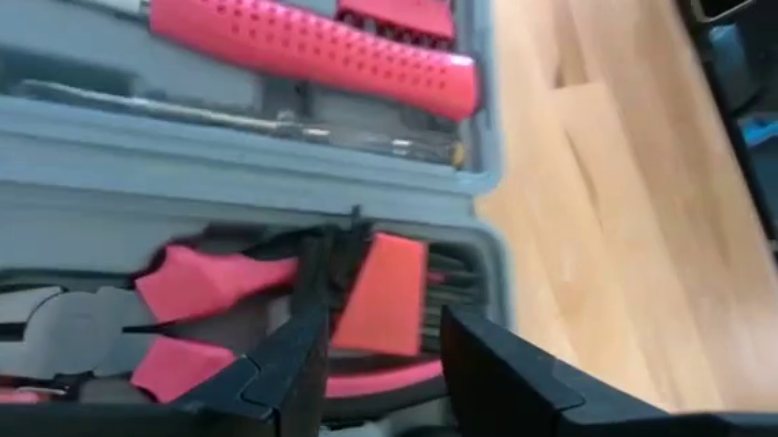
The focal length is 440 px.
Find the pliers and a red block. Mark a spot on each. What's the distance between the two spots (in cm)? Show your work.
Pliers: pixel (85, 327), depth ≈ 12.0 cm
Red block: pixel (375, 294), depth ≈ 13.9 cm
Gap across the image ≈ 8.1 cm
Depth gap = 13.9 − 12.0 = 1.9 cm
Straight-line distance = √(gap across the image² + depth gap²) = √(8.1² + 1.9²) = 8.3 cm
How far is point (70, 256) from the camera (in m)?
0.124
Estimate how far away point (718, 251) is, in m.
0.240
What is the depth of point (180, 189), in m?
0.135
